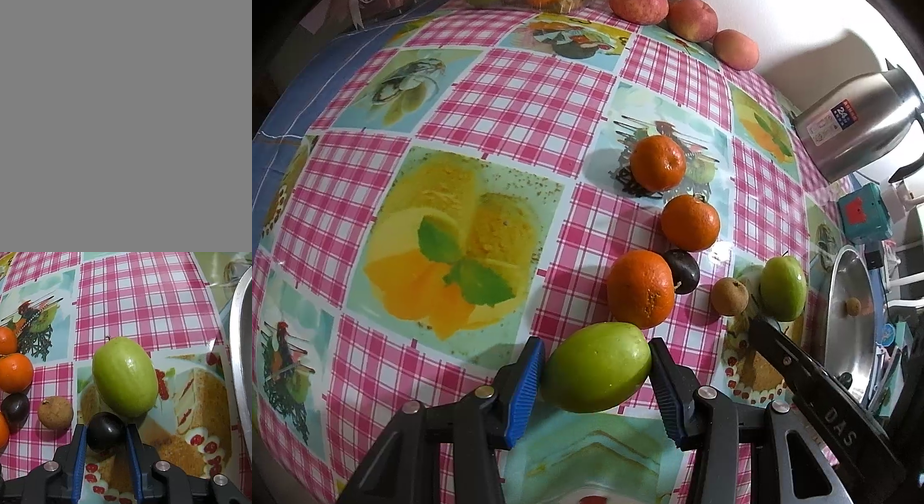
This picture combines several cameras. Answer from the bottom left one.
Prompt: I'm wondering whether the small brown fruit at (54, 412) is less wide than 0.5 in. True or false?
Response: False.

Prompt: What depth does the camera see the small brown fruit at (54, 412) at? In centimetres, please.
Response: 12.7 cm.

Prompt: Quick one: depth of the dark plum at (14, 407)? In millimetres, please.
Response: 142 mm.

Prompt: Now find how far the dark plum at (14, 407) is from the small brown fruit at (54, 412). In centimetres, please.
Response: 4.1 cm.

